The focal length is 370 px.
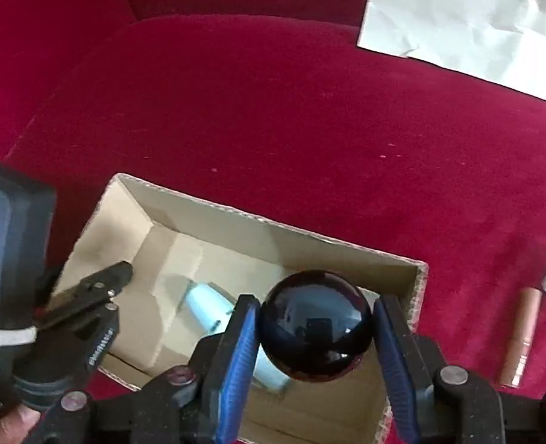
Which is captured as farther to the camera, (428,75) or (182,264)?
(428,75)

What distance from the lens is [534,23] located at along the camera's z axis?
27.9cm

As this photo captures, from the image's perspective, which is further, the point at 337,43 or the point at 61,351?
the point at 337,43

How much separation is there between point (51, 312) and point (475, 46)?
0.434m

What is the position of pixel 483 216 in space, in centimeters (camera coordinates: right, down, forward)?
(16.3, -0.4, 25.7)

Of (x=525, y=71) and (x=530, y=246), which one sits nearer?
(x=530, y=246)

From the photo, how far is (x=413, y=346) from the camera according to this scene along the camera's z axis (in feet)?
0.275

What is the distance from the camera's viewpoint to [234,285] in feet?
0.865

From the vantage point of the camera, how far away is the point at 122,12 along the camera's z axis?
1.552 feet

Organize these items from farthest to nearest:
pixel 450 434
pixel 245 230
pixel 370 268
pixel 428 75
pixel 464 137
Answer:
pixel 428 75, pixel 464 137, pixel 245 230, pixel 370 268, pixel 450 434

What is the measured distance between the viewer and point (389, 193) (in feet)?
0.913

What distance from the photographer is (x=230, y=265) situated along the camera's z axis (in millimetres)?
270

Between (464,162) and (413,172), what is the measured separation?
4.8 centimetres

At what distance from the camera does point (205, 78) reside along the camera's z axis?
37.4cm

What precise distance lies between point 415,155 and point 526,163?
105 millimetres

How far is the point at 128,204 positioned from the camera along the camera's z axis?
0.853 ft

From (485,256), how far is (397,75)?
19.7cm

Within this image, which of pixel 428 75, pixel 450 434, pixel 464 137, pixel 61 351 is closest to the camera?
pixel 450 434

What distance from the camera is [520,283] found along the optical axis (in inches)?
9.02

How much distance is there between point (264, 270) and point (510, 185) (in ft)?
0.696

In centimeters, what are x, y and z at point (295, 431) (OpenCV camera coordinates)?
(1.1, 13.5, 21.3)

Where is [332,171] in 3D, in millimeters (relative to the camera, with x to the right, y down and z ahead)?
(48, -41, 295)

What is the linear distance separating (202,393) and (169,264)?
213 mm
